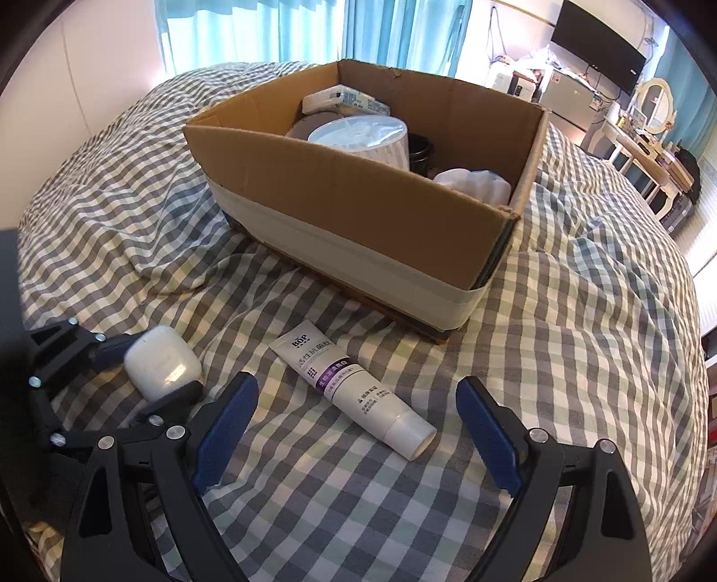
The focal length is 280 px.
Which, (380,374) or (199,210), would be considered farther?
(199,210)

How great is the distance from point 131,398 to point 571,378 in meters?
0.28

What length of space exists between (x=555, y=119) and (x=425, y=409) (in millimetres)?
1960

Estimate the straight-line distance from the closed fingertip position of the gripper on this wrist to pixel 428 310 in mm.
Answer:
49

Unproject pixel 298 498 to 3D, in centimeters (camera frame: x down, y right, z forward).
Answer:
(8.7, -2.6, 9.7)

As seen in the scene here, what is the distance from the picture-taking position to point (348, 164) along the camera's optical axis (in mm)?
95

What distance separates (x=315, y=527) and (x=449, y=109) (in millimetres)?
310

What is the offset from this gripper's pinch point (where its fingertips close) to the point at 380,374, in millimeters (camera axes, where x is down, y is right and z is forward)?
(4, 11, 19)

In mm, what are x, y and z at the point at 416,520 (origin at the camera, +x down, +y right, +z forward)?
(87, 23, 82)

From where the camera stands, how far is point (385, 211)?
0.10 meters

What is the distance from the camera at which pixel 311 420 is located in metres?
0.14

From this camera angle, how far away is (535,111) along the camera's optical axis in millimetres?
151

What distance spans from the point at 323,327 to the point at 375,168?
12.0 cm

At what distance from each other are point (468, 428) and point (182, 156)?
38.3 cm

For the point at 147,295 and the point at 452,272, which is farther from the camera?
the point at 147,295

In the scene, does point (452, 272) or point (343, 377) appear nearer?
point (452, 272)

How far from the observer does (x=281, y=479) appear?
108 millimetres

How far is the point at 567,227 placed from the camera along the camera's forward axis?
0.760 feet

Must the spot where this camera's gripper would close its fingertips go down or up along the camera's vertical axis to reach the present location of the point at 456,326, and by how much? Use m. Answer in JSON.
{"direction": "up", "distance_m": 0.022}

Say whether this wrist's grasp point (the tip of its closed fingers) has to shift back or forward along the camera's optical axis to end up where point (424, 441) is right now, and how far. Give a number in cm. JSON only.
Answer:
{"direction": "back", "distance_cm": 2.0}

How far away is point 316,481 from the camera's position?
0.345 ft

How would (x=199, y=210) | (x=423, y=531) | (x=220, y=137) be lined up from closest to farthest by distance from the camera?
(x=423, y=531) < (x=220, y=137) < (x=199, y=210)

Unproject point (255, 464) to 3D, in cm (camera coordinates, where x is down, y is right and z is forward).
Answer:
(9.0, -5.7, 12.5)

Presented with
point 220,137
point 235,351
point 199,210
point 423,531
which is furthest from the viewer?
point 199,210

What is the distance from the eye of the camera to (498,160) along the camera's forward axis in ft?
0.70

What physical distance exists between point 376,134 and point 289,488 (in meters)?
0.19

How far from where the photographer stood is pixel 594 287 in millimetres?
163
